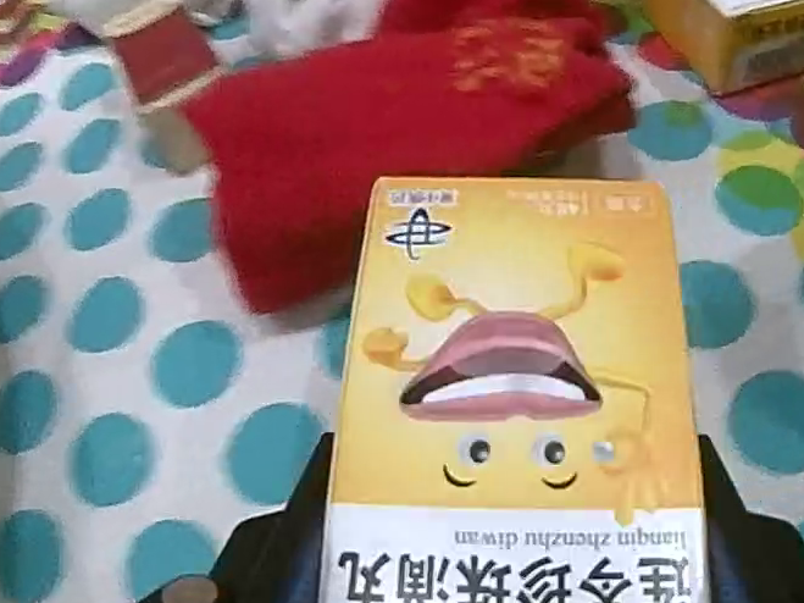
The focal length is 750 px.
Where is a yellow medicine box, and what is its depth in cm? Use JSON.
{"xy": [515, 556], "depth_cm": 9.2}
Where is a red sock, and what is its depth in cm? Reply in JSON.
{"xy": [488, 70], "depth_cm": 15.4}
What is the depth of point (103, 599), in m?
0.13
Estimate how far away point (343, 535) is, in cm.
9.3
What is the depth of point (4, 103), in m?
0.25
